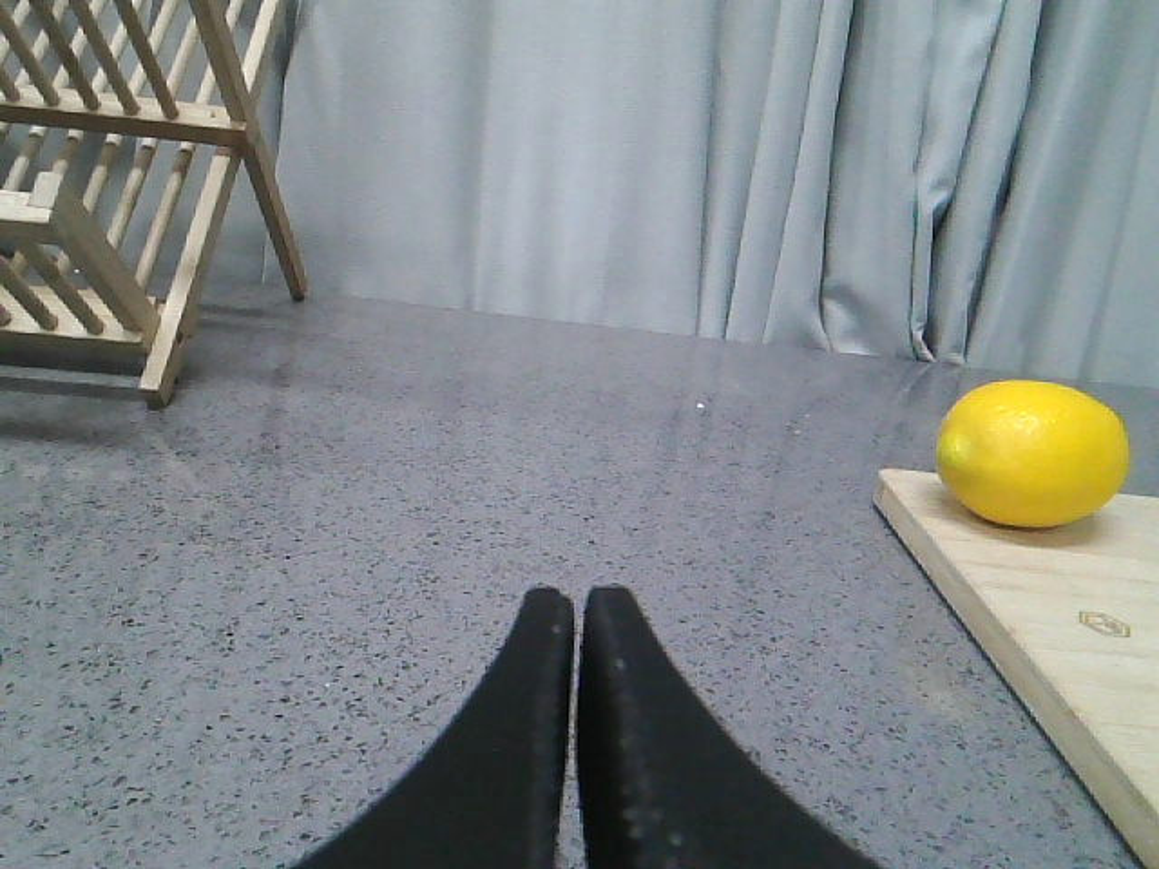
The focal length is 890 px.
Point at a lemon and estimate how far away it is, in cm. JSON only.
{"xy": [1033, 451], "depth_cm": 36.9}
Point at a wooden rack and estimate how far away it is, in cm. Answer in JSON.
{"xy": [114, 85], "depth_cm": 51.0}
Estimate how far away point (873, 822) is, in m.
0.244
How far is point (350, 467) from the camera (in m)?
0.429
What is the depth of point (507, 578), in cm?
34.7
